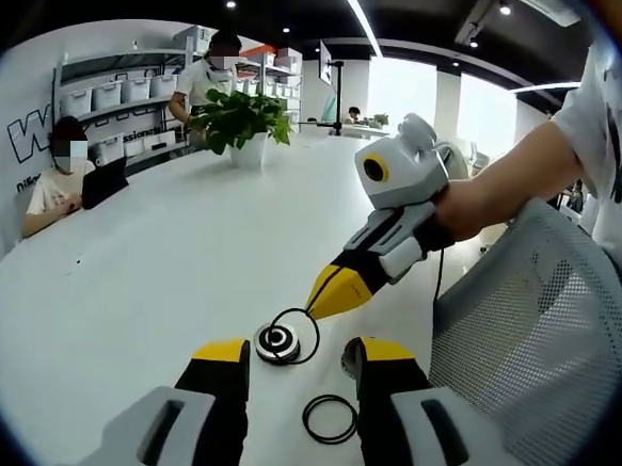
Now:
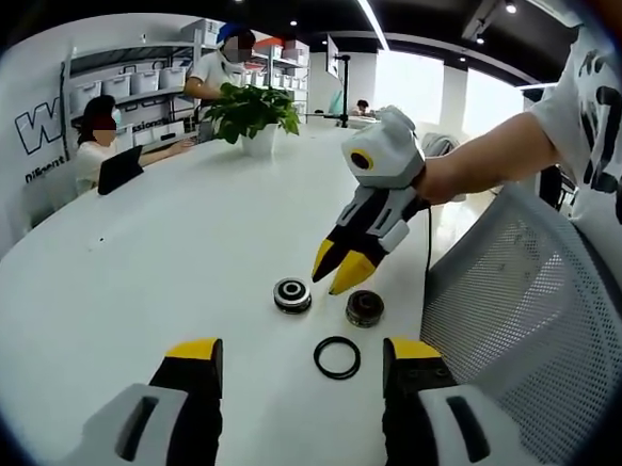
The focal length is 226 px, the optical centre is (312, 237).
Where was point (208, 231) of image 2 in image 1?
[186, 258]
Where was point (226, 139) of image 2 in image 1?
[213, 149]
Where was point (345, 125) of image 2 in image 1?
[338, 133]
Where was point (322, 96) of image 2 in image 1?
[315, 104]
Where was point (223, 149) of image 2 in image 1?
[212, 160]
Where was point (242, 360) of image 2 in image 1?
hidden
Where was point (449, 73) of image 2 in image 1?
[442, 78]
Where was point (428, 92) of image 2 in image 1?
[421, 98]
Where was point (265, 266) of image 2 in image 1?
[246, 302]
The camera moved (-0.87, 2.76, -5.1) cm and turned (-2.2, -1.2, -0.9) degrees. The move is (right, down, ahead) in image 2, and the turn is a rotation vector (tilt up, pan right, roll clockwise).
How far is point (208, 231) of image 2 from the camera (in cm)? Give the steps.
Match in image 1: (186, 258)
Lens distortion: too large to triangulate
Depth ≈ 37.6 cm
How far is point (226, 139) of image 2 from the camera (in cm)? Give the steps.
Match in image 1: (213, 149)
Lens distortion: too large to triangulate
Depth ≈ 74.5 cm
